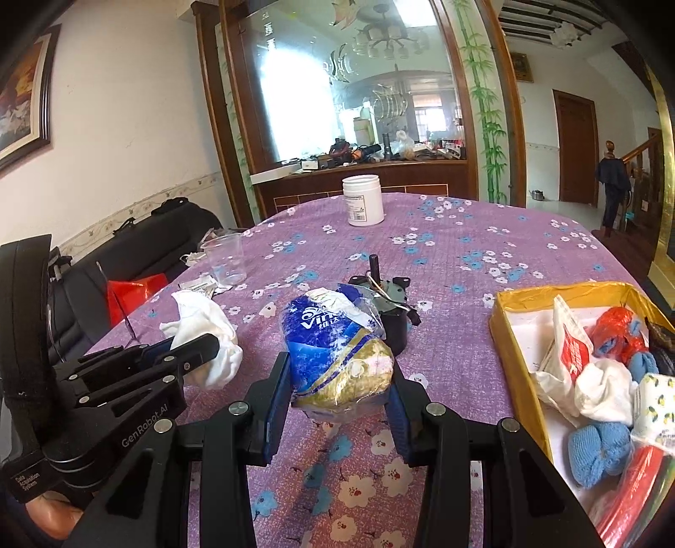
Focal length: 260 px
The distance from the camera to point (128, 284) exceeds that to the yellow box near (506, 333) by 61.8 centimeters.
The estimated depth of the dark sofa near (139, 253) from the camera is 104.7 centimeters.
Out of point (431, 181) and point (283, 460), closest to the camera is point (283, 460).
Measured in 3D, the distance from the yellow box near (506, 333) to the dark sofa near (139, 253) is 144.4 centimeters.
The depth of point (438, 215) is 56.6 centimeters.
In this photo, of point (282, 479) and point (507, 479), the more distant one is point (282, 479).
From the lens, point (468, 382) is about 18.5 centimeters away.
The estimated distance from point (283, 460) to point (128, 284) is 101.7 centimeters.
